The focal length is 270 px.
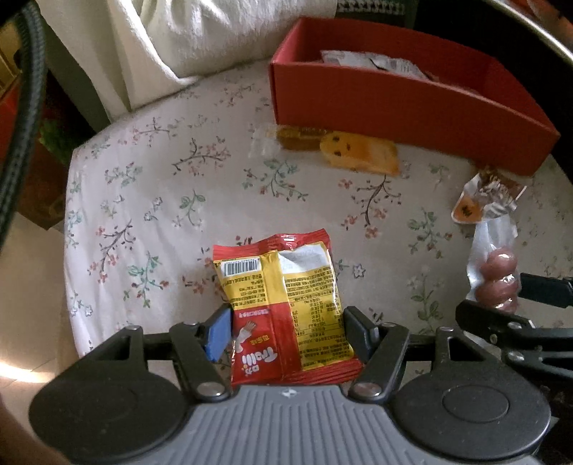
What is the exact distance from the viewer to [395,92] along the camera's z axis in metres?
0.167

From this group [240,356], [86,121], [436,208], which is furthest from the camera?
[86,121]

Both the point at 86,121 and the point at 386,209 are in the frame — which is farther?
the point at 86,121

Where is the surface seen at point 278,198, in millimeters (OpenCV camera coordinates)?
(-7, -37, 195)

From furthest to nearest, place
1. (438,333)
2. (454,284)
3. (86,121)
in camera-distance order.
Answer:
(86,121), (454,284), (438,333)

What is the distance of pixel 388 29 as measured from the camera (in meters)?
0.234

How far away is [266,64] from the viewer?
0.289 m

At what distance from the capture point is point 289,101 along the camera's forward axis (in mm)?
195

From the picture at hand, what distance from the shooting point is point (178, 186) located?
0.671 feet

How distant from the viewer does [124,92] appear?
242 mm

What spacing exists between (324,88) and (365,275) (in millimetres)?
143

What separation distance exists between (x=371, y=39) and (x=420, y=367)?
362 millimetres

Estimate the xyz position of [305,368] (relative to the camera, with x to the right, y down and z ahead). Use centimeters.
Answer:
(0.9, 6.3, 13.0)

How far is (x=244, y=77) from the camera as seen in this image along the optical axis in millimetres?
280

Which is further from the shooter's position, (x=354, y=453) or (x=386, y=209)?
(x=386, y=209)

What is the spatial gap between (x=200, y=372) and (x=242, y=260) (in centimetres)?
8.7

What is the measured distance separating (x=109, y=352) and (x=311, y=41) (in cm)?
37.6

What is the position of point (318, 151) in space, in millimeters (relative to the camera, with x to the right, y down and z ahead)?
(25, -81, 211)

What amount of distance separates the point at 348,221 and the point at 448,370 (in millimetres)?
135

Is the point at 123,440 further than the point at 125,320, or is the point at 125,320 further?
the point at 125,320

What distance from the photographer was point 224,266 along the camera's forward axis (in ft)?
0.483

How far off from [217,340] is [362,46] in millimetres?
363

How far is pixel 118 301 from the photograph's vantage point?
17.0 cm
